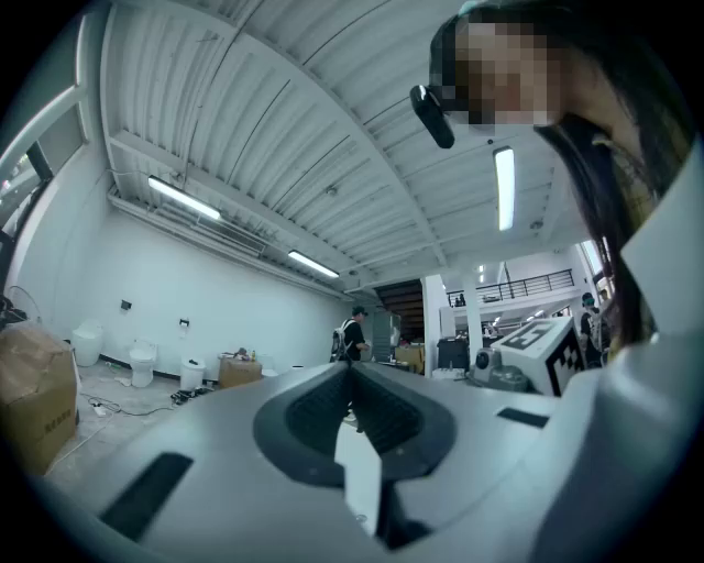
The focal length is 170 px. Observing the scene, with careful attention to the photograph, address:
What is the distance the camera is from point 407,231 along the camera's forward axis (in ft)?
8.09

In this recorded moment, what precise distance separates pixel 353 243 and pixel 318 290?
2.14 meters

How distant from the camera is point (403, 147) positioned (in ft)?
4.22

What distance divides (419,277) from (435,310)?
93.7cm

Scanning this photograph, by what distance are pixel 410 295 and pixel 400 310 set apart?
0.62 metres

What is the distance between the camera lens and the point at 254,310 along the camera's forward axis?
321.2cm

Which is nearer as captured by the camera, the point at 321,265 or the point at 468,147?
the point at 468,147

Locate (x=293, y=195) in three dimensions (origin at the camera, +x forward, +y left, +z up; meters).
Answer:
(1.942, 0.729, 1.116)

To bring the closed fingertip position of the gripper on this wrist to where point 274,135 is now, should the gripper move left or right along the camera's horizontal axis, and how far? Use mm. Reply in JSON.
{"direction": "left", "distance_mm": 742}

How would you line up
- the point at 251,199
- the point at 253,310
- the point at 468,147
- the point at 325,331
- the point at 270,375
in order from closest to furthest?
the point at 468,147 < the point at 251,199 < the point at 270,375 < the point at 253,310 < the point at 325,331

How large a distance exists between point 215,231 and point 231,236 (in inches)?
11.68

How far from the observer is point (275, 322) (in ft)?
11.51

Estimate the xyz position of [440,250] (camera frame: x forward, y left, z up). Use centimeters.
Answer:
(252.4, -152.0, 51.4)

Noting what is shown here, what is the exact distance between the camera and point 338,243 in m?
2.94

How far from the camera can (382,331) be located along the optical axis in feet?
12.00

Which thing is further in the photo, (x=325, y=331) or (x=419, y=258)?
(x=325, y=331)

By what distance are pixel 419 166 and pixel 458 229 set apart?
4.270ft

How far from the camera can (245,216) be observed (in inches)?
91.58

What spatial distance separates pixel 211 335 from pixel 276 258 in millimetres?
2129

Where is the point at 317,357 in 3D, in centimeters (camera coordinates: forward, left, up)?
(414.2, 85.6, -206.8)

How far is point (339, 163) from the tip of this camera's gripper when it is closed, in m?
1.91

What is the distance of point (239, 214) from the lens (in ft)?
7.51

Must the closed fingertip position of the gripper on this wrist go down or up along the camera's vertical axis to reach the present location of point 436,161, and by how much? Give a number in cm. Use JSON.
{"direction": "up", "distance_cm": 127.4}

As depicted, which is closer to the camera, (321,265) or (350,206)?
(350,206)

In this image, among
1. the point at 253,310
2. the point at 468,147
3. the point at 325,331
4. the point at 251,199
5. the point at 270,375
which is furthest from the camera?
the point at 325,331

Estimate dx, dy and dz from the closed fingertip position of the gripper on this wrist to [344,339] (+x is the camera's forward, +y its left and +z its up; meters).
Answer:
(2.192, 0.073, -0.790)

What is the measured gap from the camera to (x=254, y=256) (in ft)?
9.78
